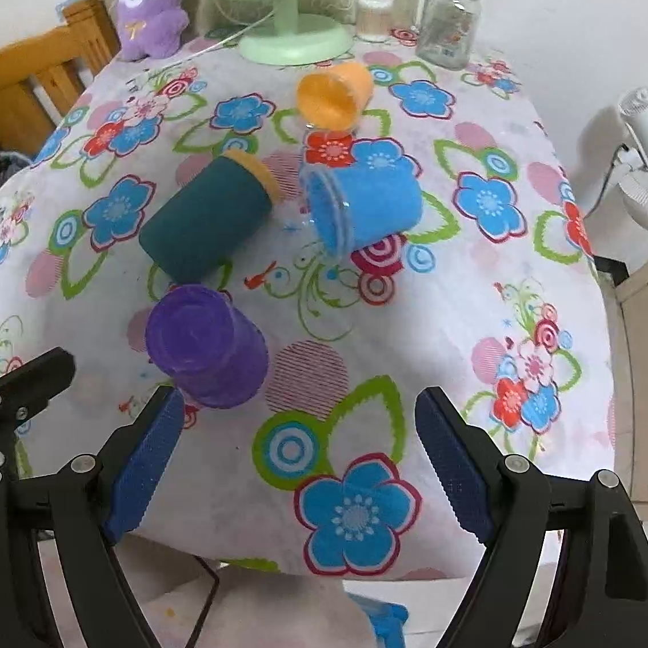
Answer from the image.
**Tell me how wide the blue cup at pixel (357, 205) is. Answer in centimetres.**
5.9 cm

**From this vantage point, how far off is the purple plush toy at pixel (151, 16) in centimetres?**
38.9 cm

